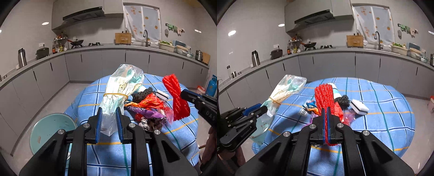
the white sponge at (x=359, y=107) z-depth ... 0.26 m.
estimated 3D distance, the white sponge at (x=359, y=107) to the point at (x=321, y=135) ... 0.22 m.
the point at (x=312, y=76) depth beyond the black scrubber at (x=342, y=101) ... 1.55 m.
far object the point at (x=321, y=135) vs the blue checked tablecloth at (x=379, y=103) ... The blue checked tablecloth at (x=379, y=103).
